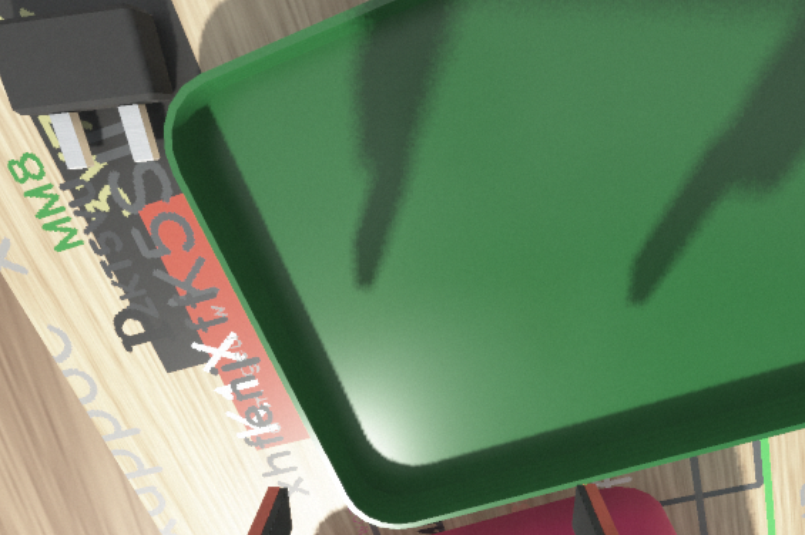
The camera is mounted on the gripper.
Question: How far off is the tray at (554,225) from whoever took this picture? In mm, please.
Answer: 170 millimeters

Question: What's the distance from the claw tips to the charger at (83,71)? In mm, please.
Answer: 160 millimeters

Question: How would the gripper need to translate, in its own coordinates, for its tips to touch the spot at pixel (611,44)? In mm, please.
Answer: Right by 52 millimeters, up by 125 millimeters and forward by 47 millimeters

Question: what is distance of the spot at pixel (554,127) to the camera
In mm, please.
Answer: 159 millimeters

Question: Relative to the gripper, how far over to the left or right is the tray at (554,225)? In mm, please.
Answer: Right by 40 millimeters

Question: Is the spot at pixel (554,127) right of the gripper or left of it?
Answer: Right

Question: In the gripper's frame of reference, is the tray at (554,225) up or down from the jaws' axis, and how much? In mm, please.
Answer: Up by 72 millimeters

